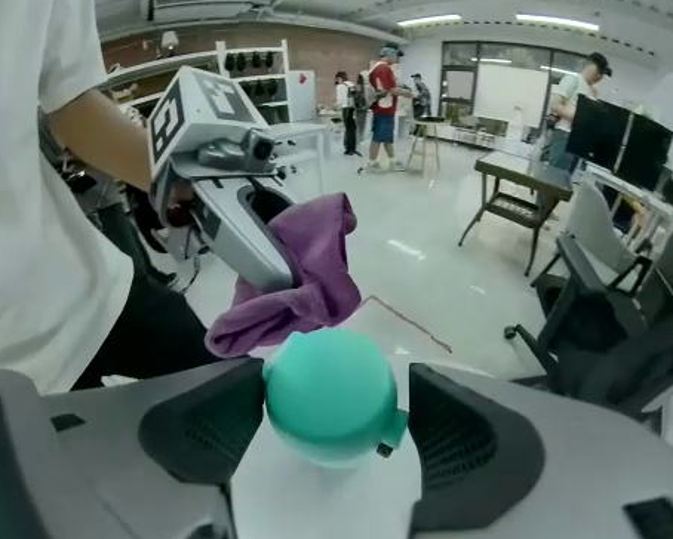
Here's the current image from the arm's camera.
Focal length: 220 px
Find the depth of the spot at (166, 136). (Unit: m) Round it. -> I'd estimate 0.12 meters.
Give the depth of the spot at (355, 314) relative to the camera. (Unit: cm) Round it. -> Close to 121 centimeters.
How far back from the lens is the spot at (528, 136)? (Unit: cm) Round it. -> The depth is 383 centimeters.
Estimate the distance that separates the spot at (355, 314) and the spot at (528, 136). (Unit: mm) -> The distance is about 6166 millimeters.
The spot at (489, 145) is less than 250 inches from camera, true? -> yes
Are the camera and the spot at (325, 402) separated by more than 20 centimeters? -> no
